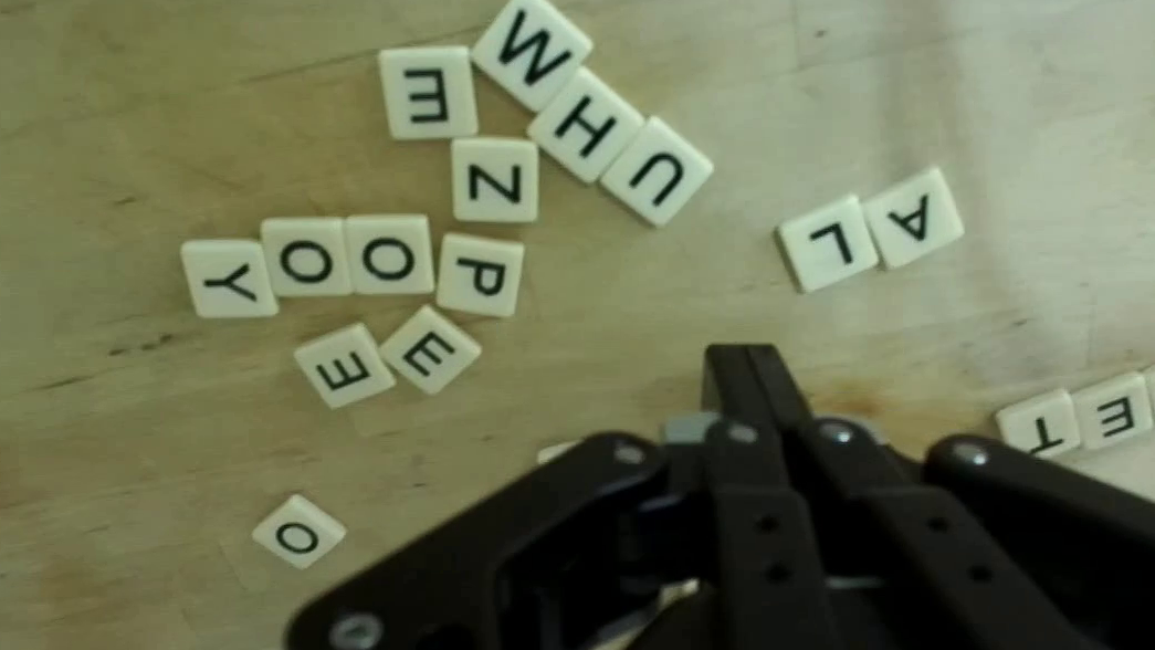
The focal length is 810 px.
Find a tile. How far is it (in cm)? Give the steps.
Location: (533, 46)
Edges: (494, 18), (568, 79)
Size in pixels = √((568 - 494)² + (79 - 18)²) = 96 px
Real size ≈ 1.9 cm
Depth = focal length · real size / size in pixels = 810 · 1.9 / 96 = 16.0 cm
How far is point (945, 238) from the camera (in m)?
0.191
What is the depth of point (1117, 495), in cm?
11.1
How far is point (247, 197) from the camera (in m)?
0.183
